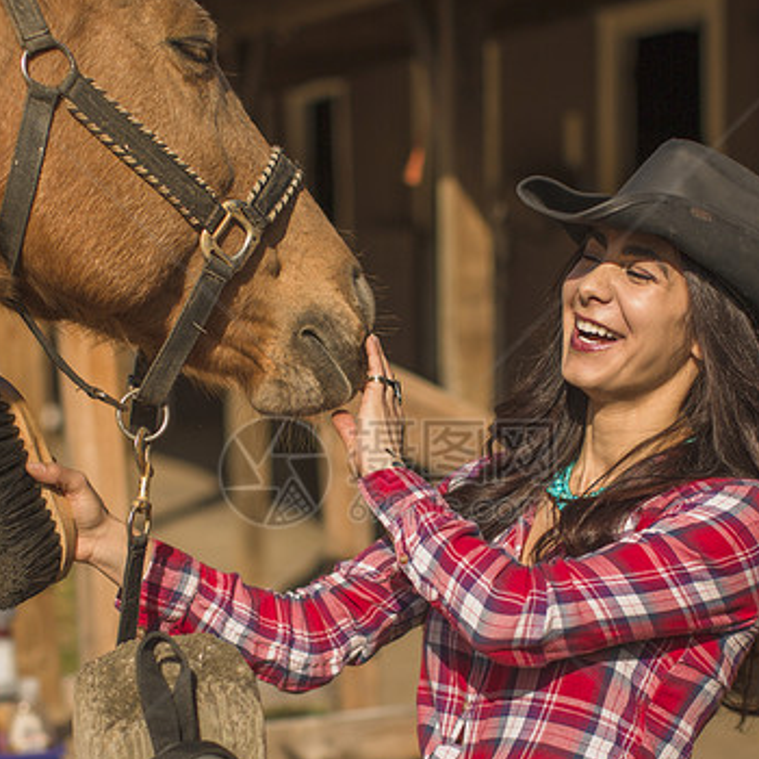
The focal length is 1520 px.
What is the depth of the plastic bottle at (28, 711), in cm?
372.5
